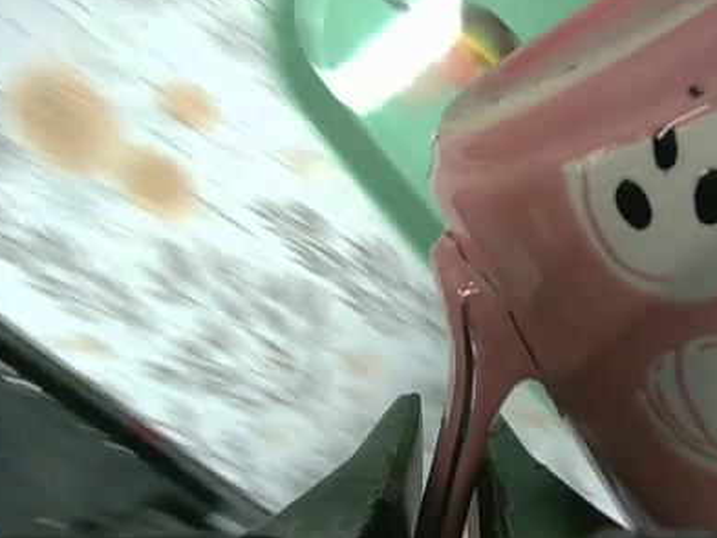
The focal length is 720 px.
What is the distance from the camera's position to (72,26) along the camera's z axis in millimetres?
287

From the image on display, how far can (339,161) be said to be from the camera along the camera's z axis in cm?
27.3

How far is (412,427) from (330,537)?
0.046 meters

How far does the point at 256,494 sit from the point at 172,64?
0.229 m

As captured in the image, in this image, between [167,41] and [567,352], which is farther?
[167,41]

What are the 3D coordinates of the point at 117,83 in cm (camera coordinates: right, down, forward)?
(-9.2, -7.1, 29.5)

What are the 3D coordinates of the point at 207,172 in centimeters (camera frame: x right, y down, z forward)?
(-6.1, -3.9, 30.6)

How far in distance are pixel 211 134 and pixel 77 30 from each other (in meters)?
0.059

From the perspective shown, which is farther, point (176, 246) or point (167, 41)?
point (176, 246)

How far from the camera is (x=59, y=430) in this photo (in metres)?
0.393

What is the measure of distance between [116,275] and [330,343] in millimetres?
101

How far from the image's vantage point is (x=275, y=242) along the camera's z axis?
31.7cm

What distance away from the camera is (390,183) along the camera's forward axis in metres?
0.283

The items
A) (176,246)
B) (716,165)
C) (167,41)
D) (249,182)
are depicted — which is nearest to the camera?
(716,165)

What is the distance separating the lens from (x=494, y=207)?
0.320 ft

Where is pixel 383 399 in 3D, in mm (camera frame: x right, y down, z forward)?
(13, 64, 348)

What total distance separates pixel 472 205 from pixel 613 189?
0.78 inches

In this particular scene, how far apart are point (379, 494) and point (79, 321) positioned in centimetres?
29.9

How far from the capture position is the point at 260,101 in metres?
0.288

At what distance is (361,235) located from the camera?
12.09 inches

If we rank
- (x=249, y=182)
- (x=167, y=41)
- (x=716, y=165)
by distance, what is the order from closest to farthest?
(x=716, y=165), (x=167, y=41), (x=249, y=182)

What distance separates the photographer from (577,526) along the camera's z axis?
7.5 centimetres

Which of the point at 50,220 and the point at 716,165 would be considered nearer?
the point at 716,165
